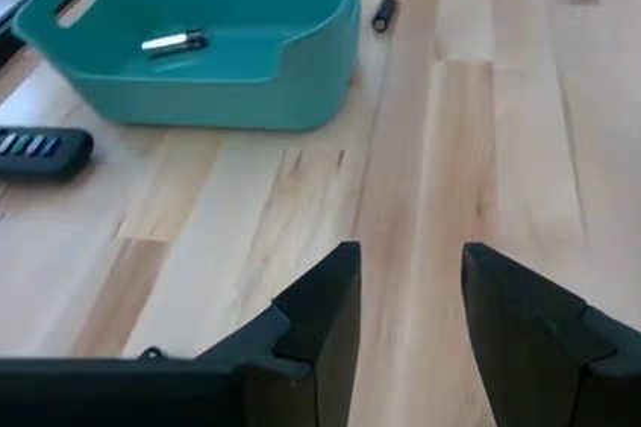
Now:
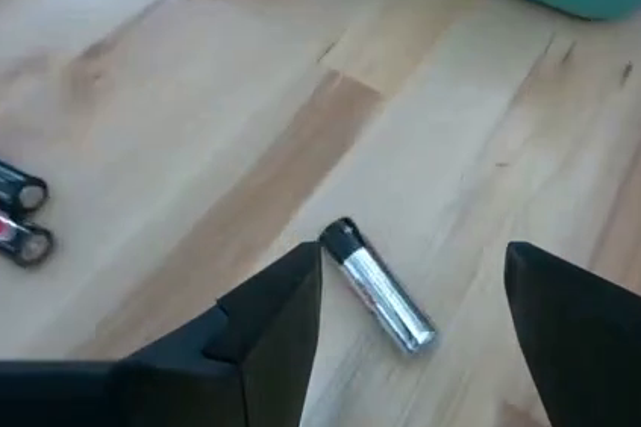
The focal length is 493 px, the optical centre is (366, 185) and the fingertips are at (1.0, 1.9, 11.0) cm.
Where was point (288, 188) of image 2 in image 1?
[112, 338]
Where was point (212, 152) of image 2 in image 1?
[43, 334]
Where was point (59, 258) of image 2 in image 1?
out of view
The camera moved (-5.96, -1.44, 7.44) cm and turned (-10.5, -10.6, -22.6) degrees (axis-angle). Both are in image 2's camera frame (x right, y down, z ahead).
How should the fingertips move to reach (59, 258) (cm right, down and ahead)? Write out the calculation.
Match in image 1: out of view, so can't triangulate
Depth ≈ 16.6 cm
Right of the camera ≈ -10.5 cm
Down from the camera ≈ 2.5 cm
From the fingertips = (right, down, depth) − fingertips = (-10.5, 2.5, 16.6) − (1.0, 1.9, 11.0) = (-11.5, 0.6, 5.6) cm
Would the fingertips close on that exact spot? no
